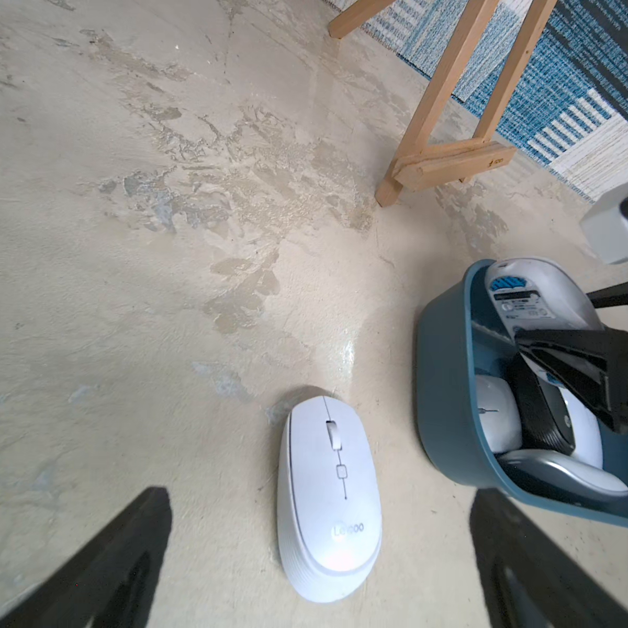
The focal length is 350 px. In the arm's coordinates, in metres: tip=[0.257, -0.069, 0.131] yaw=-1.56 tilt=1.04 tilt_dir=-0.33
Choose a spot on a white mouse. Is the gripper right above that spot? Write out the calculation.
White mouse: at (329, 517)
Where the gripper would land: (215, 502)
Gap right in the image ~ 0.051 m
Gap up in the image ~ -0.007 m
Image right, in the arm's axes = (cos(yaw), sin(yaw)) = (cos(-1.56), sin(-1.56)) = (0.011, -1.000)
Image up, in the arm's axes = (-sin(yaw), cos(yaw)) = (1.000, 0.011)
Move = gap right * image right + gap up * image up = 0.051 * (0.011, -1.000) + (-0.007) * (1.000, 0.011) = (-0.006, -0.051) m
Target = tip + move = (0.257, -0.069) + (-0.006, -0.051) = (0.251, -0.120) m
Length of the move = sqrt((-0.006)**2 + (-0.051)**2) = 0.051 m
Lined up (within 0.02 m)? 0.051 >= 0.02, so no
